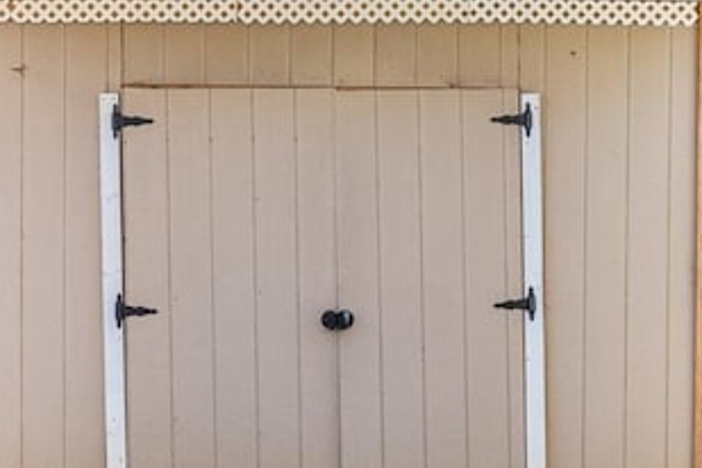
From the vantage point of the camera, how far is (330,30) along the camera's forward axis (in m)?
4.49

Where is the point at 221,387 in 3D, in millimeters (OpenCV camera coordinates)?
(-507, 599, 4527)

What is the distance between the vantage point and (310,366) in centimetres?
455

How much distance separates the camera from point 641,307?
4505 millimetres

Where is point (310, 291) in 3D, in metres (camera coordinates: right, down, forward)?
(-0.16, 0.23, 4.53)

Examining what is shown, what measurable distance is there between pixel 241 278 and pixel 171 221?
354 mm

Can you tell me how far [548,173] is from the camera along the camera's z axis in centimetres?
450

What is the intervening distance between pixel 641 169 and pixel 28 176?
2.39m

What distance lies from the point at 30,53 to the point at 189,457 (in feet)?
5.56

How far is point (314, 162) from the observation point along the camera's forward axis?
4.51 m

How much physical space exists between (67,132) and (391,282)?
1398 millimetres

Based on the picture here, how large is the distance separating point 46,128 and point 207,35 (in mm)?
728

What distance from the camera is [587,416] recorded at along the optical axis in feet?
14.8

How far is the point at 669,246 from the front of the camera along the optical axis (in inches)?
177

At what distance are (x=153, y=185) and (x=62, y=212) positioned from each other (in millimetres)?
374

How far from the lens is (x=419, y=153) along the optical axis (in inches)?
177

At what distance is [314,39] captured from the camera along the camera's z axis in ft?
14.7

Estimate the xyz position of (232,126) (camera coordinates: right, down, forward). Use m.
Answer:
(-0.46, -0.42, 4.50)
